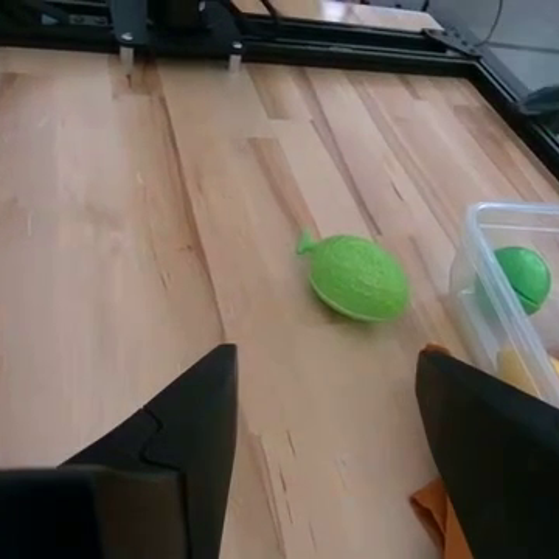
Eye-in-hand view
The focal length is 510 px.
width of the light green fruit at (357, 272): 63 millimeters
